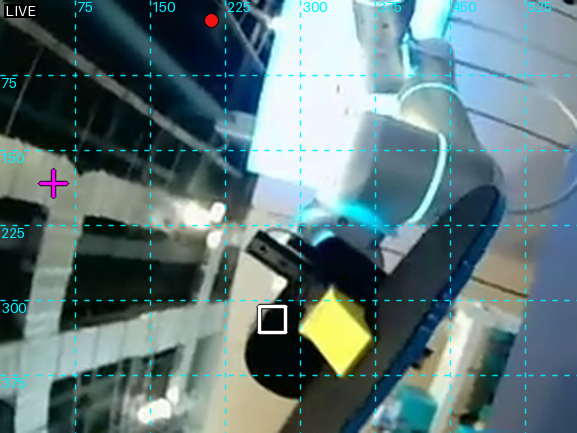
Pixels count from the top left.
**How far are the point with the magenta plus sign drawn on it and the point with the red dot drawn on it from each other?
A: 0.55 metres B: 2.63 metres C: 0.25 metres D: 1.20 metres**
B: 2.63 metres

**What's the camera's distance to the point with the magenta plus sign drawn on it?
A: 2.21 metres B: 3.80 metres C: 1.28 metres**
B: 3.80 metres

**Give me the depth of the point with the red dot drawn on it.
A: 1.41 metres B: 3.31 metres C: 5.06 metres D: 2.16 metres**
C: 5.06 metres

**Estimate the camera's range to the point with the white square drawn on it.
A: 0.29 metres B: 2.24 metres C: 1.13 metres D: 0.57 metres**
A: 0.29 metres

